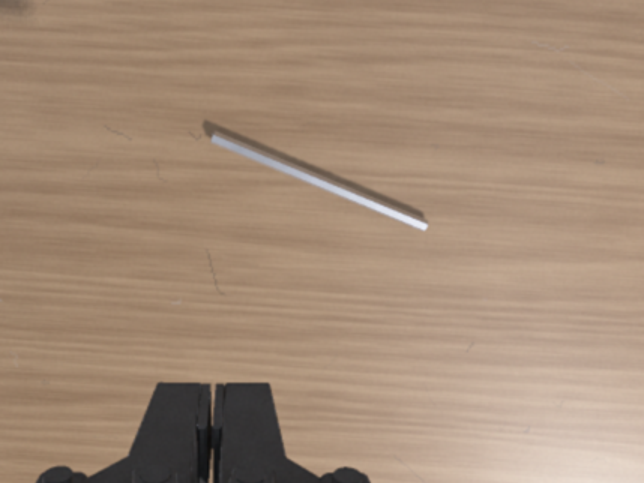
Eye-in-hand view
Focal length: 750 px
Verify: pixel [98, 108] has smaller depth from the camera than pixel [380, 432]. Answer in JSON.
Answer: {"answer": true}
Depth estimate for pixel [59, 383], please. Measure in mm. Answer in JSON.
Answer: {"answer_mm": 226}
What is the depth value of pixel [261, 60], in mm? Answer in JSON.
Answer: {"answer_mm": 200}
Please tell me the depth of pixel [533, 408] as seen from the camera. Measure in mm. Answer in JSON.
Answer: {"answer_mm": 240}
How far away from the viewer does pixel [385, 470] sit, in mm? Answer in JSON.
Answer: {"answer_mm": 244}
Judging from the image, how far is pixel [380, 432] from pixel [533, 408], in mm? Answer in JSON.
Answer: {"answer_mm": 48}
